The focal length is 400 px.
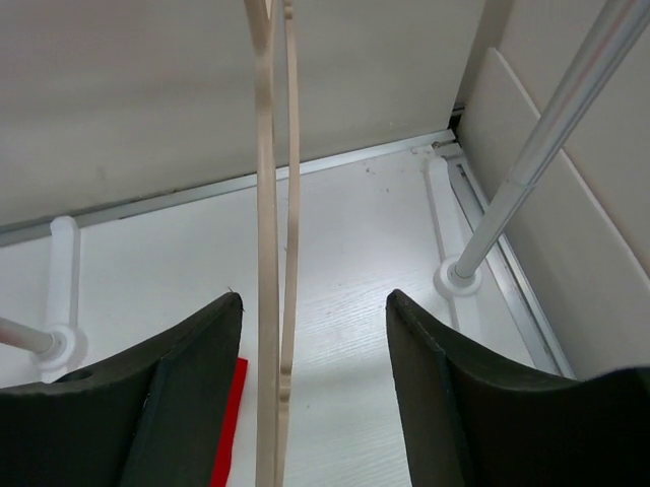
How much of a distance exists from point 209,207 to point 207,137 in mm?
104

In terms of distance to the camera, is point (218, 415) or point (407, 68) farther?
point (407, 68)

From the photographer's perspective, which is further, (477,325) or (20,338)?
(477,325)

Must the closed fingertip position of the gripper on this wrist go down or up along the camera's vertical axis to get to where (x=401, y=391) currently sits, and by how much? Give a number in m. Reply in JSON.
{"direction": "down", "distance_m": 0.024}

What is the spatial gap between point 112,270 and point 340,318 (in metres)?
0.325

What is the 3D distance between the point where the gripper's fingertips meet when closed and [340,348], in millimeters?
377

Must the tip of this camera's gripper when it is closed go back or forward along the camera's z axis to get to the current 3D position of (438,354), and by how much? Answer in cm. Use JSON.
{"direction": "back", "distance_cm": 6.2}

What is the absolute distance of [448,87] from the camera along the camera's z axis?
23.29 inches

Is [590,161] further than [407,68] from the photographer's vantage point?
No

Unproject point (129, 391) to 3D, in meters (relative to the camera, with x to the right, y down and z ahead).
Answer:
(-0.033, 0.024, 0.067)

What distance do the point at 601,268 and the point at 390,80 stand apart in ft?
1.150

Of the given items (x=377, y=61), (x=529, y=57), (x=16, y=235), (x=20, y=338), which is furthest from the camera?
(x=16, y=235)

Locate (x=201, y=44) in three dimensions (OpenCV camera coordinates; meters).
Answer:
(-0.136, -0.220, 0.433)

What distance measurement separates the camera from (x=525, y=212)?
0.543 metres

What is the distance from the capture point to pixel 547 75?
1.467 ft

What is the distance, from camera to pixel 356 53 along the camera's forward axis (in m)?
0.498

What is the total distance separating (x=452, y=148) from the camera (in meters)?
0.642

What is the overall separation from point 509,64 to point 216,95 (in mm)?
372

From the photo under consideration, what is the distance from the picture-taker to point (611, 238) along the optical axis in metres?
0.413

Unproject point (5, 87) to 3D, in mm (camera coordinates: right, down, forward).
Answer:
(-337, -166, 416)

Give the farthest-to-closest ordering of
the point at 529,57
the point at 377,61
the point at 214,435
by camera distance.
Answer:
1. the point at 377,61
2. the point at 529,57
3. the point at 214,435

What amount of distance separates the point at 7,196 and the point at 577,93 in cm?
66.1

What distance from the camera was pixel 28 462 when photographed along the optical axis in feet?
0.159

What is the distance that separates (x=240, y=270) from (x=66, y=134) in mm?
270

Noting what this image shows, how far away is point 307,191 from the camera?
1.989 ft

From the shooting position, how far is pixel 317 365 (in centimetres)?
50.0

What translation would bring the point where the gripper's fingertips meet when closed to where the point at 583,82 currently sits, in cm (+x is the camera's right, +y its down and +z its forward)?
(14.8, -11.0, 7.1)
